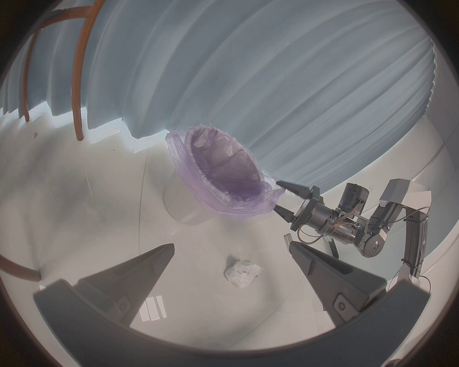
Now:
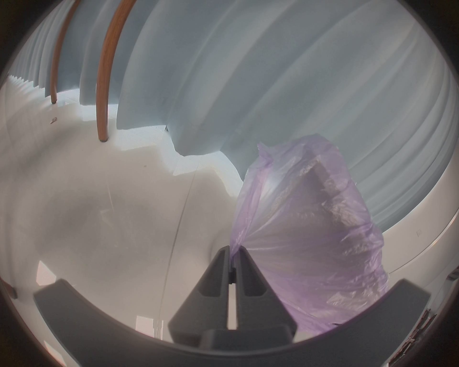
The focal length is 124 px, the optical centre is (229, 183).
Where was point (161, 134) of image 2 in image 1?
[120, 124]
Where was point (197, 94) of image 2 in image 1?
[140, 94]
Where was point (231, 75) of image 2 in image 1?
[159, 81]
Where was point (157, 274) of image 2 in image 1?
[133, 214]
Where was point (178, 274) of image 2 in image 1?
[146, 212]
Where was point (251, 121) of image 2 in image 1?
[183, 105]
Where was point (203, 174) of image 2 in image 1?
[154, 148]
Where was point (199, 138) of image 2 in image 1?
[147, 124]
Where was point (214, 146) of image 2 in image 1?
[159, 127]
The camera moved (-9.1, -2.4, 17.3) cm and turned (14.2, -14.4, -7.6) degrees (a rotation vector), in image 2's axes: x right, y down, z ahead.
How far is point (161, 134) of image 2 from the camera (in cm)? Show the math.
Match in image 1: (120, 124)
Lens distortion: too large to triangulate
Depth ≈ 35.7 cm
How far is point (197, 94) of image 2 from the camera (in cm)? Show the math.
Match in image 1: (140, 94)
Lens distortion: too large to triangulate
Depth ≈ 24.9 cm
